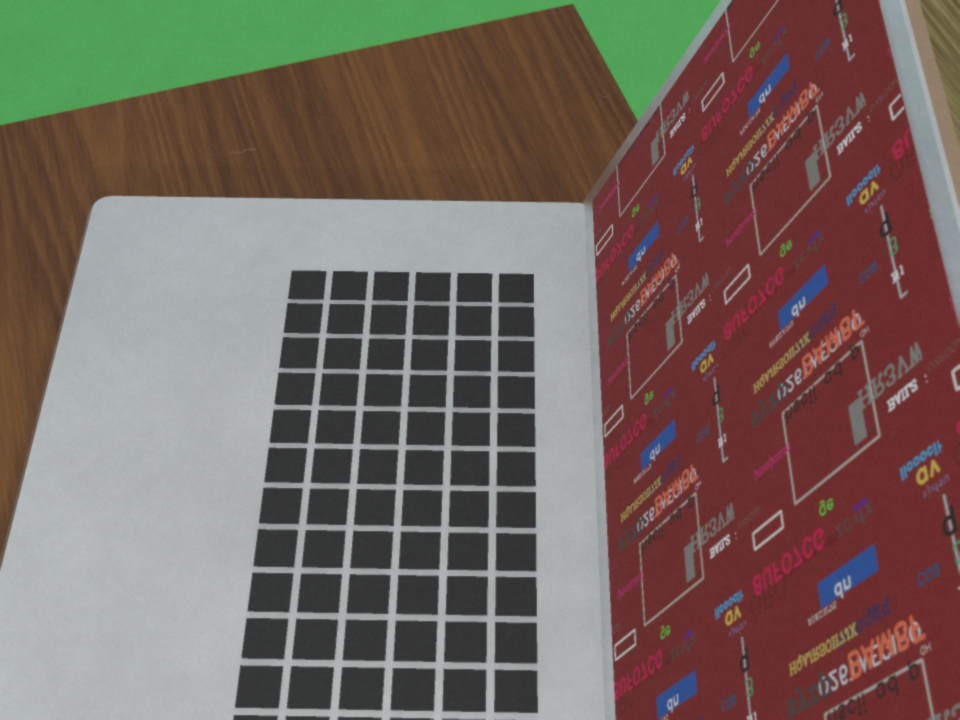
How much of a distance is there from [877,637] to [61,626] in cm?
30.8

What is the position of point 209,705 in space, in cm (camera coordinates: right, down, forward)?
(-9.9, 12.7, 47.5)

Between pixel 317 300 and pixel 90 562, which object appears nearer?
pixel 90 562

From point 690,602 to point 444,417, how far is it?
0.506 ft

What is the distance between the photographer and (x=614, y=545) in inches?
19.59

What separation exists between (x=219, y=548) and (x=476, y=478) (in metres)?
0.106

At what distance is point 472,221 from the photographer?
0.611m

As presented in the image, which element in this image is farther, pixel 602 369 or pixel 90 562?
pixel 602 369

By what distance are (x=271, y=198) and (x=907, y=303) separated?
0.348m

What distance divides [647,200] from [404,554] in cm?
17.9

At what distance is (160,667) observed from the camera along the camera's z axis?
48.3 centimetres

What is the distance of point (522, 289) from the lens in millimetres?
587

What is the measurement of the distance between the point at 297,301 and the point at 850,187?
0.272 meters

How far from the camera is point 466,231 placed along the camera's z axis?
1.994ft

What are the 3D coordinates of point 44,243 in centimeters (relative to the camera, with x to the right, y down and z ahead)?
(-20.8, -5.6, 61.9)

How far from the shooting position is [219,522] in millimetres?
519

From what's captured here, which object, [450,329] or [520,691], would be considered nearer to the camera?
[520,691]

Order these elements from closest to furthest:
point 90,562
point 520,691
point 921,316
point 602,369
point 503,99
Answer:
point 921,316 < point 520,691 < point 90,562 < point 602,369 < point 503,99

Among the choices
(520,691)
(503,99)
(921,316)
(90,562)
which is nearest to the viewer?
(921,316)

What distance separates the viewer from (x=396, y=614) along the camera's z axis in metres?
0.496

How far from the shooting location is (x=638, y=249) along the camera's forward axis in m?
0.542

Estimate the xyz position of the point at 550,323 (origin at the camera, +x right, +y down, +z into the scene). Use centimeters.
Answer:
(3.1, -1.6, 57.7)

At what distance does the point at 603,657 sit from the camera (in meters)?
0.485
